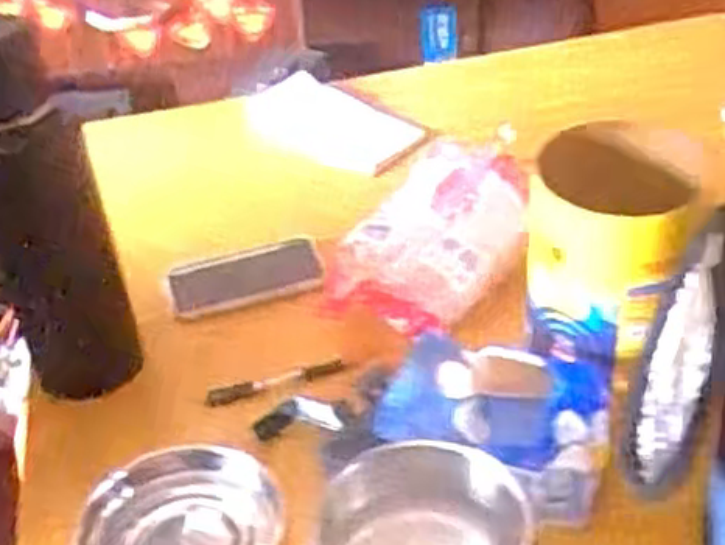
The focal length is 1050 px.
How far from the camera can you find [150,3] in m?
1.381

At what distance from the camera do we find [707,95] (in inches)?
48.56

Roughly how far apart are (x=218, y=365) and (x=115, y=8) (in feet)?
1.925

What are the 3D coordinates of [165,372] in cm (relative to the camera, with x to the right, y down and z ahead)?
(-19.6, 10.0, 104.6)

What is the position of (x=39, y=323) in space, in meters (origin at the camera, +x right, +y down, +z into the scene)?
(-0.265, 0.041, 0.860)

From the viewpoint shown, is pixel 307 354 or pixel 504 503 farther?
pixel 307 354

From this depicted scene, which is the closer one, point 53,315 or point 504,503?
point 504,503

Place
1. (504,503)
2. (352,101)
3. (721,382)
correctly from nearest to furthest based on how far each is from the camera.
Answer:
(721,382)
(504,503)
(352,101)

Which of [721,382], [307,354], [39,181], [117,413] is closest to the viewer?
[721,382]

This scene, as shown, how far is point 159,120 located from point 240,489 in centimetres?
60.1

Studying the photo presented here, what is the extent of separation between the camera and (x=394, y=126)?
119.4 centimetres

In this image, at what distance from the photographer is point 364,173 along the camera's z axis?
1.219 metres

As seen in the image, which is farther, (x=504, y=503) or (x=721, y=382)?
(x=504, y=503)

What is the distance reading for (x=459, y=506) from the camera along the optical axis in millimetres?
730

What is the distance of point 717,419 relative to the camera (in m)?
0.611

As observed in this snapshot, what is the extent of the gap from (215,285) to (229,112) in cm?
32.4

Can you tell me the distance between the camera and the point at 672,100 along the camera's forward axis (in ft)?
4.045

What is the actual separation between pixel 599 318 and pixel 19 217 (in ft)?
1.515

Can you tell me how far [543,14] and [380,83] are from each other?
684 mm

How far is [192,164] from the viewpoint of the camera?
1259mm

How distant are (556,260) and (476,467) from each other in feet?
0.632

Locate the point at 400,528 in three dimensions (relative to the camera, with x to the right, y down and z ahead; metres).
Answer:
(0.027, 0.180, 0.741)

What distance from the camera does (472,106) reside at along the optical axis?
133.1 centimetres
